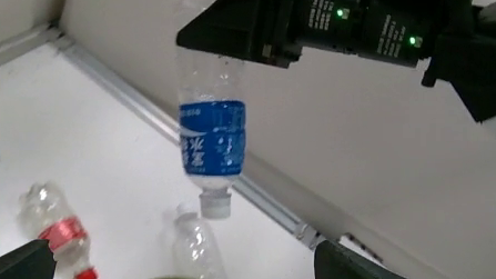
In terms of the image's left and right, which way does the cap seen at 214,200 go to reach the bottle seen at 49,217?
left
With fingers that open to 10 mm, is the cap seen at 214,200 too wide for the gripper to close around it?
yes
